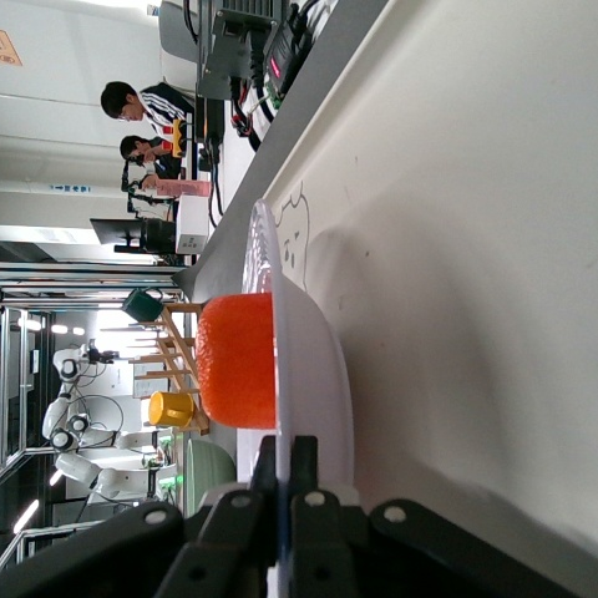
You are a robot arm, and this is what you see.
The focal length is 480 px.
In real life, the yellow cup at pixel column 171, row 408 is about 9cm long.
To fit around the yellow cup at pixel column 171, row 408, the fingers should spread 6cm.
The distance between the camera and the yellow cup at pixel column 171, row 408 comes out to 94cm.
